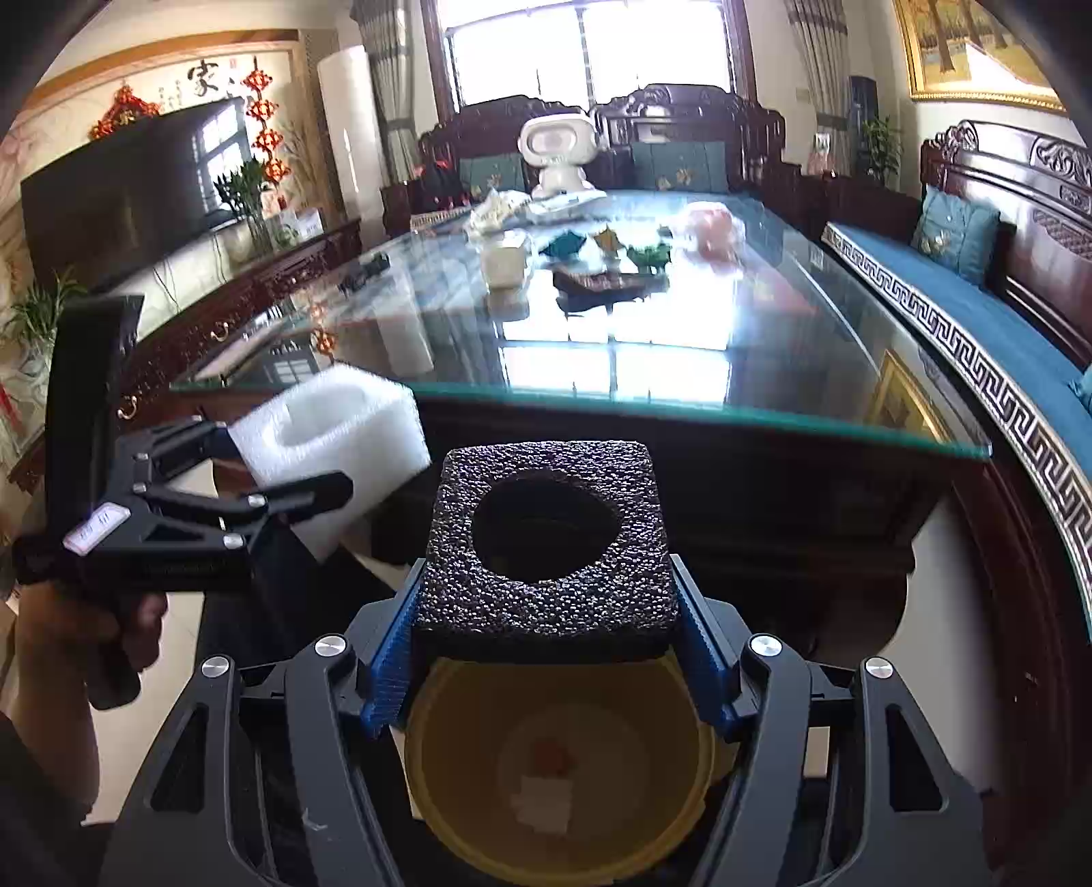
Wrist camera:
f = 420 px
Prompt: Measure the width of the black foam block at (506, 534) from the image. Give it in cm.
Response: Looks like 6.4 cm.

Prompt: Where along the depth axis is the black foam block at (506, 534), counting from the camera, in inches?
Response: Roughly 5.4 in.

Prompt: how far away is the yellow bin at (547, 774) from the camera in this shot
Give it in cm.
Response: It's roughly 45.6 cm from the lens.

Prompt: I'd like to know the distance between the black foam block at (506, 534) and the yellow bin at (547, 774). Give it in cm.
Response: Straight line: 52.0 cm.

